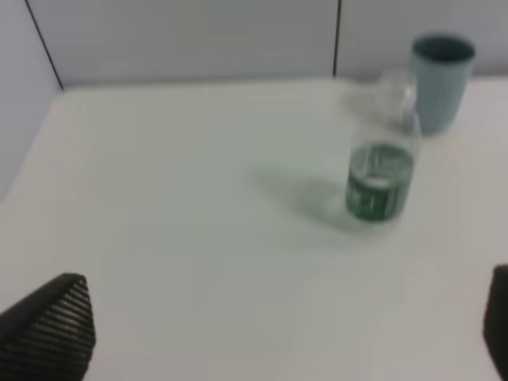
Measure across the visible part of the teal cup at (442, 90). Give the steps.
Actual span: about 11.3 cm
Edges: (442, 33), (442, 128)
Span in the image = 128 - 33 = 95 px
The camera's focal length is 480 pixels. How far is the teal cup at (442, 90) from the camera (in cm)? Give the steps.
Distance = focal length * actual span / span in the image = 480 * 11.3 / 95 = 57.1 cm
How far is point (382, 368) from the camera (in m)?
0.34
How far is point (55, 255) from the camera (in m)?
0.45
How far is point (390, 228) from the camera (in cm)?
44.6
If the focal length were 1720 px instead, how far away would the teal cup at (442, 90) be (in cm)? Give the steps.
Distance = focal length * actual span / span in the image = 1720 * 11.3 / 95 = 204.6 cm
